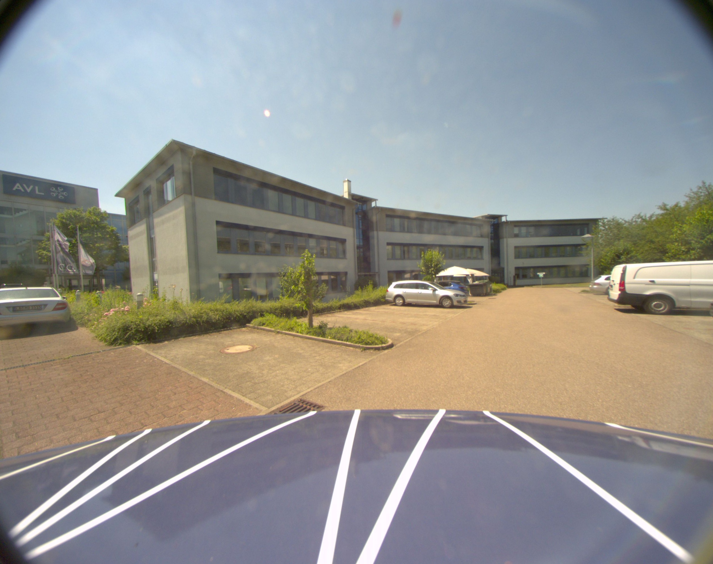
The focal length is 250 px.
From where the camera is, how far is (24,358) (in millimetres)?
5674

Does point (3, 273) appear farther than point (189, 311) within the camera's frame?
Yes

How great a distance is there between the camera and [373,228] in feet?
91.0

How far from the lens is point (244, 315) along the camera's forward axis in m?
8.52

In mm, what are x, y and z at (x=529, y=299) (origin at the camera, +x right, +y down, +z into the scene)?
(12342, 1031, 18011)

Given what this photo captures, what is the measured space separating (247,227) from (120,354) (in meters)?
12.3

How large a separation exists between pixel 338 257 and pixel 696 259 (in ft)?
68.1

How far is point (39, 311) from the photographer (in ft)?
24.9

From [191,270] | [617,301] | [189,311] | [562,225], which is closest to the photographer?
[189,311]

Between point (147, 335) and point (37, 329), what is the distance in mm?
5196

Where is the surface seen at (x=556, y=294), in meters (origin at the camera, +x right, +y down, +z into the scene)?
(16.71, 0.83, 21.08)

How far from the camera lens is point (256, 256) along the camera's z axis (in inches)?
674

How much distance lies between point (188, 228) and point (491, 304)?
18.4 m

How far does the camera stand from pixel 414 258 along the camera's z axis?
101 feet

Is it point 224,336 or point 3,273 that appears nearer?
point 224,336

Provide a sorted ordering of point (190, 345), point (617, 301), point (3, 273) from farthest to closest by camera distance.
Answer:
point (3, 273) → point (617, 301) → point (190, 345)

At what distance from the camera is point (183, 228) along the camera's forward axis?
13.9 metres

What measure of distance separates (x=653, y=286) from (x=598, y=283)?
11186mm

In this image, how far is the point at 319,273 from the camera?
21.8 metres

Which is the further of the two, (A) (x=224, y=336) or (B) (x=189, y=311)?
(B) (x=189, y=311)

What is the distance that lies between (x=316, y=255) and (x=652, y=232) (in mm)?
30795

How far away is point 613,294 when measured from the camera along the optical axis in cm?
1030

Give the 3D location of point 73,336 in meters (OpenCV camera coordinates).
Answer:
(-8.90, 1.62, 7.83)
